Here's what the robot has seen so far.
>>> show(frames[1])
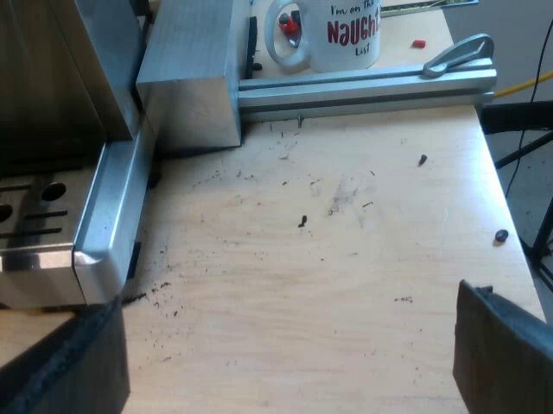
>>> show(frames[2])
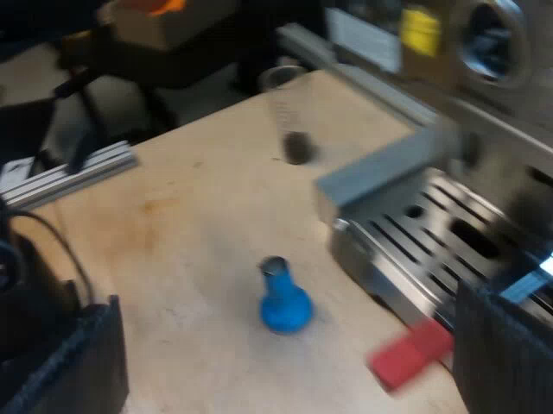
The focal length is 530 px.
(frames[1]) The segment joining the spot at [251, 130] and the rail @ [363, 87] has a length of 11.4 centimeters.
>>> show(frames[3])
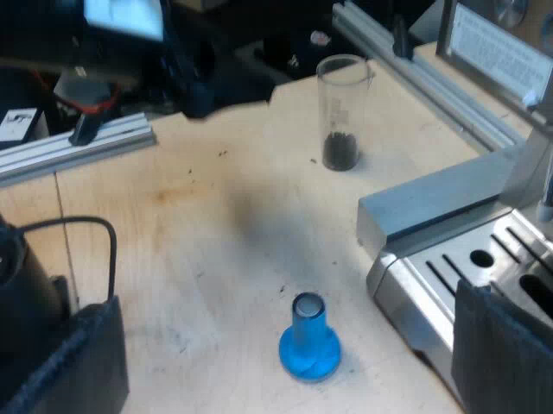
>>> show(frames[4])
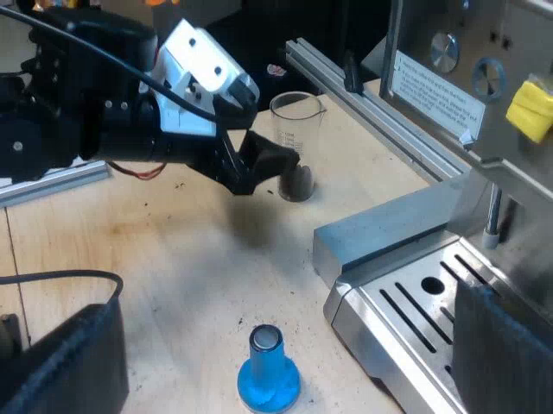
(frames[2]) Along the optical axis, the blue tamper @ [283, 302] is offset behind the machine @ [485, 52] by 20.6 centimeters.
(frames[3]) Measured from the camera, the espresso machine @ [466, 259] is 42.1 centimeters away.
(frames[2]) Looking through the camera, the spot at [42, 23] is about 34.1 centimeters away.
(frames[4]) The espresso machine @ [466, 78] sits 25.8 centimeters from the camera.
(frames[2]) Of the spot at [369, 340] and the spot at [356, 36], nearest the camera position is the spot at [356, 36].
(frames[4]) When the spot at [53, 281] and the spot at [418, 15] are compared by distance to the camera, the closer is the spot at [418, 15].
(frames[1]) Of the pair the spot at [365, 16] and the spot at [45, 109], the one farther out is the spot at [365, 16].
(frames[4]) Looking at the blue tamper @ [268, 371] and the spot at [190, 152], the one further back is the spot at [190, 152].
